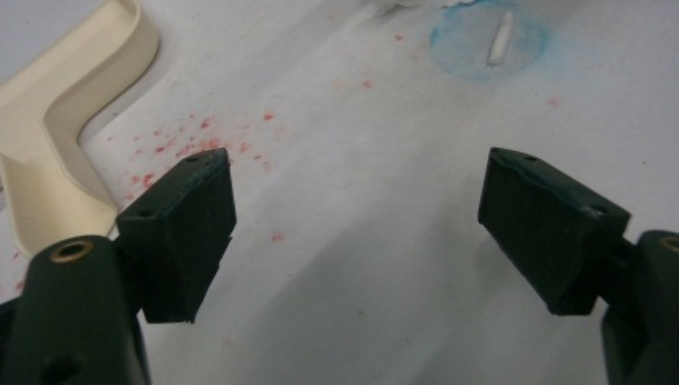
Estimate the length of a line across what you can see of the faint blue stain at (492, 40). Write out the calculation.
Physical size ≈ 4.5 cm
Endpoints: (431, 40), (548, 40)
Apparent size = 548 − 431 = 117 px
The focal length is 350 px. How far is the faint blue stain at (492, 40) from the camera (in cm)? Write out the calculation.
Depth = focal length × physical size ÷ apparent size = 350 × 4.5 ÷ 117 = 13.5 cm
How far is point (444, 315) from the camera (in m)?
0.101
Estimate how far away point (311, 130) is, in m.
0.145
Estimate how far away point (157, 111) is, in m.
0.177
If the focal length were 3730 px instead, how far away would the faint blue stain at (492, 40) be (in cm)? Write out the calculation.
Depth = focal length × physical size ÷ apparent size = 3730 × 4.5 ÷ 117 = 143.5 cm
